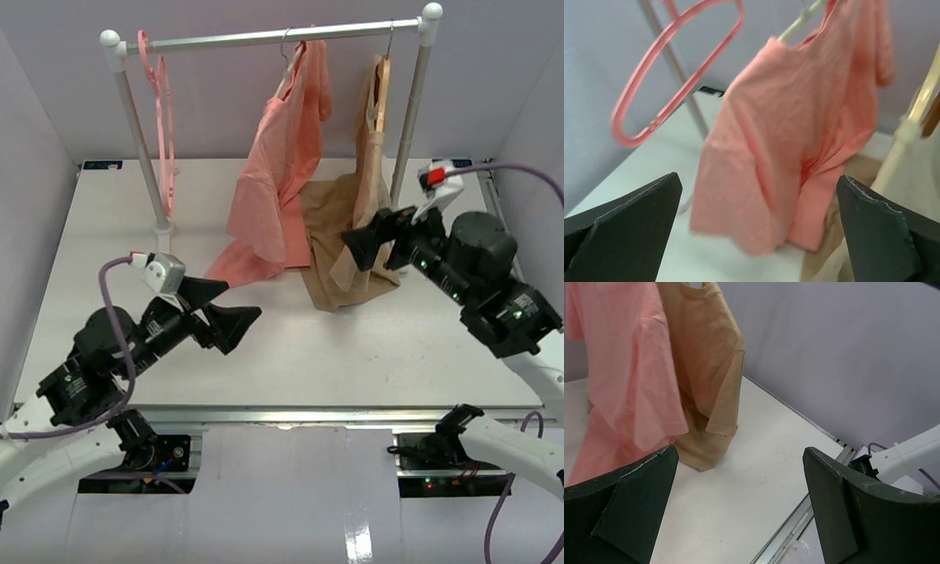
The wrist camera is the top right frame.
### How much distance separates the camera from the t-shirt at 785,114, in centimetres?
about 43.5 cm

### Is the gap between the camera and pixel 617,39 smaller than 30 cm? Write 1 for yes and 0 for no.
0

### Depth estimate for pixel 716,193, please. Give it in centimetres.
about 39.1 cm

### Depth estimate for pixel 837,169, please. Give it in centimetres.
about 65.1 cm

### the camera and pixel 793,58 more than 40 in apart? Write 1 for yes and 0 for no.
0

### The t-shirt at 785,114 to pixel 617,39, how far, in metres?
about 0.609 m

